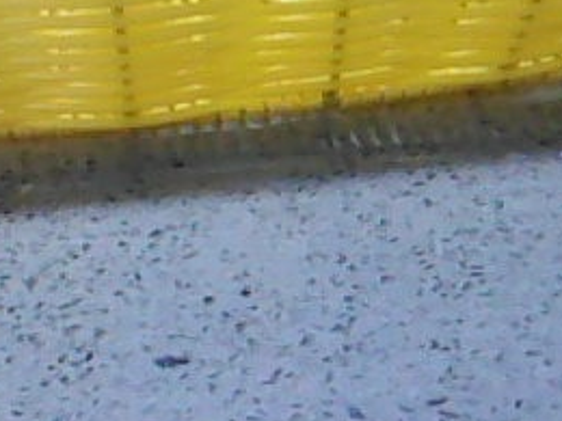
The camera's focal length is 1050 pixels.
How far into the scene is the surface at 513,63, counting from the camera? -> 24.7 cm
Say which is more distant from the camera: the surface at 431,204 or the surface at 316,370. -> the surface at 431,204
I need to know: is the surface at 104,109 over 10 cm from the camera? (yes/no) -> yes
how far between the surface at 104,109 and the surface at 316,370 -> 8.3 cm
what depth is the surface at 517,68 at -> 24.8 cm
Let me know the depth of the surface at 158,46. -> 21.8 cm
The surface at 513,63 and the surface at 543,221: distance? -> 4.2 cm
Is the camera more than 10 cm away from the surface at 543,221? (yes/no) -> yes
